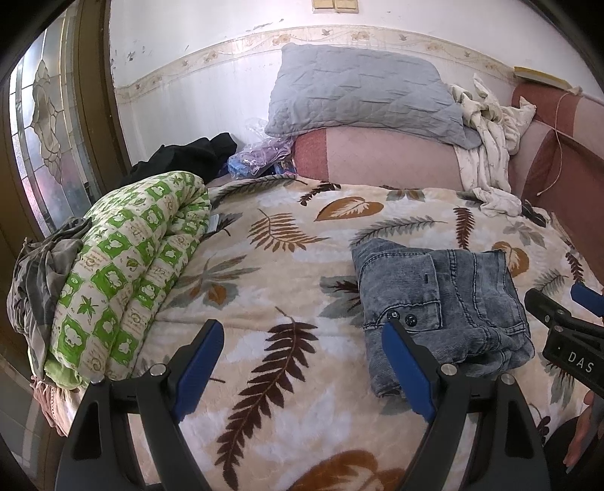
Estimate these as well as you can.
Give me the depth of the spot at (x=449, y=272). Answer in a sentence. Seen from the camera, the spot at (x=449, y=272) lies at a depth of 258 millimetres.
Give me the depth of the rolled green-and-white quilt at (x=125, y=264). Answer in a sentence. Seen from the camera, the rolled green-and-white quilt at (x=125, y=264) lies at a depth of 242 millimetres.
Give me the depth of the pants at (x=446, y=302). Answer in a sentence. Seen from the camera, the pants at (x=446, y=302) lies at a depth of 220 millimetres.
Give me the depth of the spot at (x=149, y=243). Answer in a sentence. Seen from the camera, the spot at (x=149, y=243) lies at a depth of 300 millimetres.
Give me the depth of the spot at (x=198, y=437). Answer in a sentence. Seen from the camera, the spot at (x=198, y=437) lies at a depth of 171 millimetres.
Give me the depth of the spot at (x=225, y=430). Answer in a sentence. Seen from the camera, the spot at (x=225, y=430) lies at a depth of 181 millimetres.
